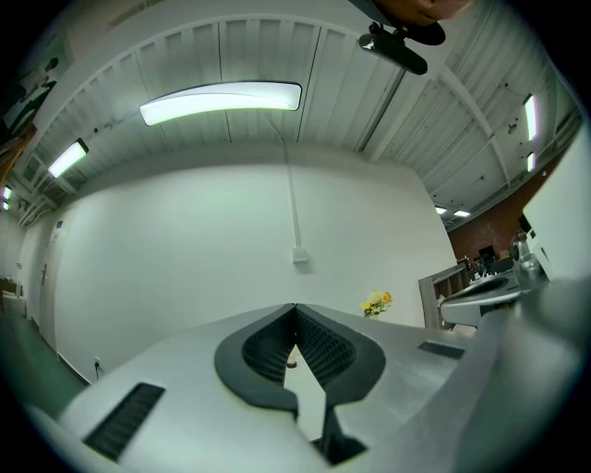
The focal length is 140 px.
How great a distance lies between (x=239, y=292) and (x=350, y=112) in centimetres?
188.3

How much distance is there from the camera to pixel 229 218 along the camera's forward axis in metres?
0.902

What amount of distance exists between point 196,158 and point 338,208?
1416 millimetres

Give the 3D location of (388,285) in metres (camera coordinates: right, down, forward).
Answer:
(0.687, 0.366, 0.892)

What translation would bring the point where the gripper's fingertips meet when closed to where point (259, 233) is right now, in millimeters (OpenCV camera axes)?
(-242, -70, 785)

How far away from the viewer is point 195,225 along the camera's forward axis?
2.752ft

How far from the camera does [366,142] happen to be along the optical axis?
1461mm

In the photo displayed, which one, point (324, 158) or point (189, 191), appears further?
point (324, 158)

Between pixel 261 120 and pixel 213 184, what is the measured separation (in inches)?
31.45

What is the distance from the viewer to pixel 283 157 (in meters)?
1.236

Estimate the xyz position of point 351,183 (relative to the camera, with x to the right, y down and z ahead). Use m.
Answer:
(0.535, -0.504, 1.241)

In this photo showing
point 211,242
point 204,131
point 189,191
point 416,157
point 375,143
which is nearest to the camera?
point 211,242

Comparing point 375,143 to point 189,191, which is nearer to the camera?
point 189,191

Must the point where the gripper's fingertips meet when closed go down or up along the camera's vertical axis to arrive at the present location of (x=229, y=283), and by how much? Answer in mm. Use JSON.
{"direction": "down", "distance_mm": 222}

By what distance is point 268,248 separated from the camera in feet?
2.835

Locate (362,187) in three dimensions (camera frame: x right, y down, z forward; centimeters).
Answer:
(65.4, -47.8, 124.8)

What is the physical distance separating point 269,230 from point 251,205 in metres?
0.238

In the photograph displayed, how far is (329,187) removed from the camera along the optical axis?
1160mm

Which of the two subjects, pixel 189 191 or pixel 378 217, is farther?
pixel 378 217

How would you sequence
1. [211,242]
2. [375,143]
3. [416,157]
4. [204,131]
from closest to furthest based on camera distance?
[211,242] → [204,131] → [375,143] → [416,157]

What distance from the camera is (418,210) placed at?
4.328ft

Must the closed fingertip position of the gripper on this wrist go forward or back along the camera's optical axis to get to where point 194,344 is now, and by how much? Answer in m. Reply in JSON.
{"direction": "back", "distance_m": 0.060}

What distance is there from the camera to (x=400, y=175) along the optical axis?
1532mm

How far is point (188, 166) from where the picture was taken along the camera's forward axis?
1033mm

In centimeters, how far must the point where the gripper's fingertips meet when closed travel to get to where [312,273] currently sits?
76.3

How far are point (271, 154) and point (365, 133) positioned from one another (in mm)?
1156

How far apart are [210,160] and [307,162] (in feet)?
3.044
